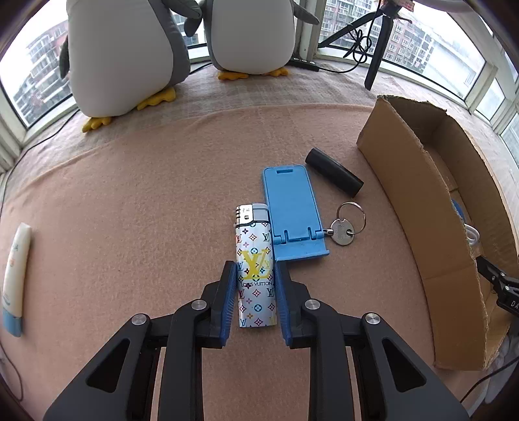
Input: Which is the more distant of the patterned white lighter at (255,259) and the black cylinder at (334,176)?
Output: My answer is the black cylinder.
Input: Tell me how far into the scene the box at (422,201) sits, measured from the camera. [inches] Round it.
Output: Its depth is about 4 in.
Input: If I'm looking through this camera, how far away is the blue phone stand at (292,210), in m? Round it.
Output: That's 0.14 m.
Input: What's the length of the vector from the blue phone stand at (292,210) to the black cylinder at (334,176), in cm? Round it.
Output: It's about 5 cm.
